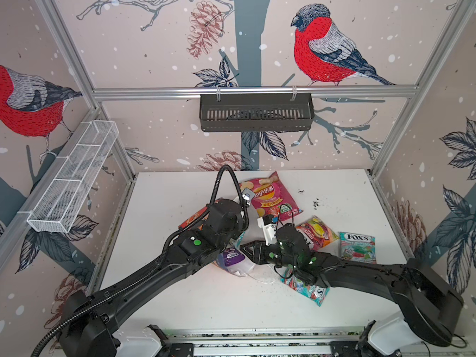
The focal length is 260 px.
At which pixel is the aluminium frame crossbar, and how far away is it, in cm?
(97, 94), 94.2 cm
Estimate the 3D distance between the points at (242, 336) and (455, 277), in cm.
69.5
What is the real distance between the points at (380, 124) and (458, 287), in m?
0.65
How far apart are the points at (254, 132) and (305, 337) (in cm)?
79.7
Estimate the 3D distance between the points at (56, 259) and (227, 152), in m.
0.76
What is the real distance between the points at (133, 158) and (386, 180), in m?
1.19
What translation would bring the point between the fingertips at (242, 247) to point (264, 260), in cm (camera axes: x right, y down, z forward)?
6.3, 2.2, -7.9
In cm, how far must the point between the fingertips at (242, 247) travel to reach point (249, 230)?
11.2
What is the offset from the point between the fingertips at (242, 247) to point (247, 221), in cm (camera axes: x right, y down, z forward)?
1.2, -9.9, -13.5
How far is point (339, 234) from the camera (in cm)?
100.1
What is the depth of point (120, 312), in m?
0.43
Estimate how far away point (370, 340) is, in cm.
63.1
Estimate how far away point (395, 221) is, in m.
1.11
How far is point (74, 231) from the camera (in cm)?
87.6
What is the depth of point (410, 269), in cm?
48.5
